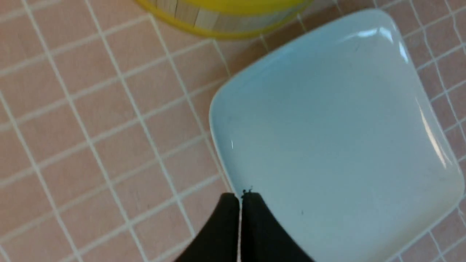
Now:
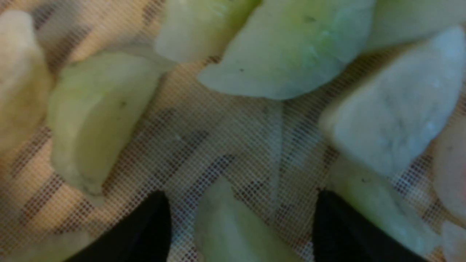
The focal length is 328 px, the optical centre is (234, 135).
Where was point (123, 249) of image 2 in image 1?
on the gripper
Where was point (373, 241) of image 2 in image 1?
on the gripper
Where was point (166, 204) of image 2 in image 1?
on the gripper
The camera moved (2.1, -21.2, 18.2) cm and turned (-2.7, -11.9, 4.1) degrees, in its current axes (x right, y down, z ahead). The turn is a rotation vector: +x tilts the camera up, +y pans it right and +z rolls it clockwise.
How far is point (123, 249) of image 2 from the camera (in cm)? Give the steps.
In image 1: it moves with the camera, so can't triangulate
Depth ≈ 7.9 cm
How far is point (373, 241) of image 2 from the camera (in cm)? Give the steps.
In image 1: it moves with the camera, so can't triangulate
Depth ≈ 8.2 cm
